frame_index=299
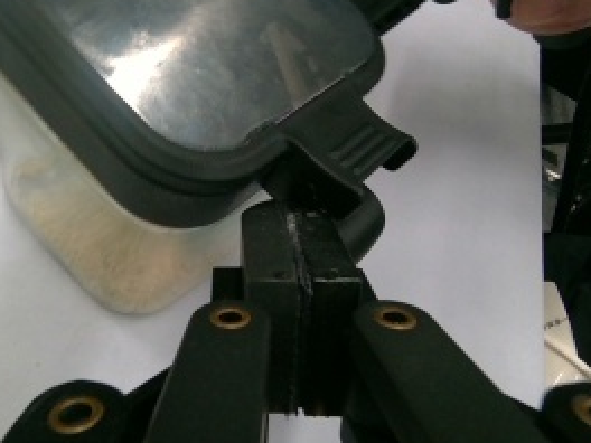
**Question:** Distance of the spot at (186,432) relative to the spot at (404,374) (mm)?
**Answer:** About 28 mm

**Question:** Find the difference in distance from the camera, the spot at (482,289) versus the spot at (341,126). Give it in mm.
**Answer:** About 121 mm

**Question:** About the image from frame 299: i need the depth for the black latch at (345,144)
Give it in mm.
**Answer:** About 99 mm

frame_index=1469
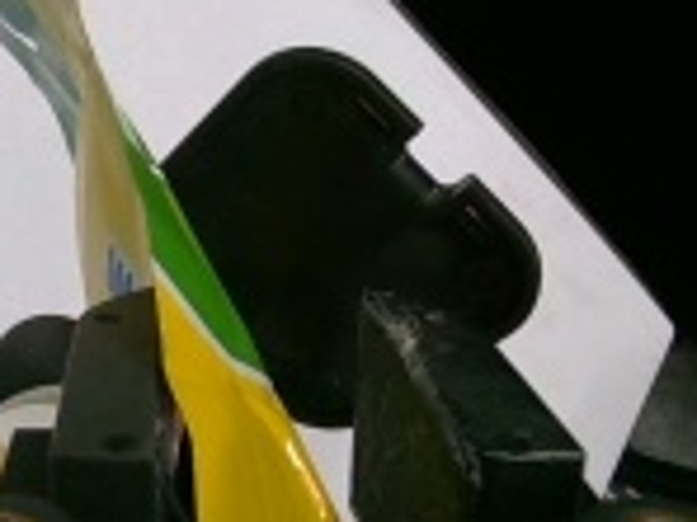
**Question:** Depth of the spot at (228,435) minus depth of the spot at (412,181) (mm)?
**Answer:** About -107 mm

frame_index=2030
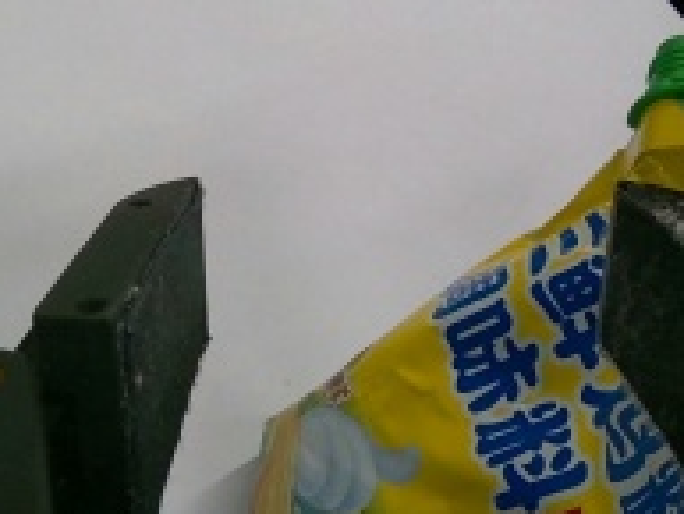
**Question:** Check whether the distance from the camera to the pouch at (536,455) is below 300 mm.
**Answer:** Yes

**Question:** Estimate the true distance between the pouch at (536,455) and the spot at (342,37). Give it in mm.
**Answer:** About 281 mm

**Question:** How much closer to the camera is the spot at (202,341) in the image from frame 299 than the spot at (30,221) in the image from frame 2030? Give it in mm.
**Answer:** 199 mm

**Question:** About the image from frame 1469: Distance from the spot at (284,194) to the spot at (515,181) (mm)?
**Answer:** About 305 mm

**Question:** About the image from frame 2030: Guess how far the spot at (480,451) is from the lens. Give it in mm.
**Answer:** About 164 mm

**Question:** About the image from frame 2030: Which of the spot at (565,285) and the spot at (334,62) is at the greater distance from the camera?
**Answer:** The spot at (334,62)

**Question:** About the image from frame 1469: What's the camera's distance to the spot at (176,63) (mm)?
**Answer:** About 396 mm

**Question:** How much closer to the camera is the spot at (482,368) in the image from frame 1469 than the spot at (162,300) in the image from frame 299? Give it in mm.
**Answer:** 55 mm

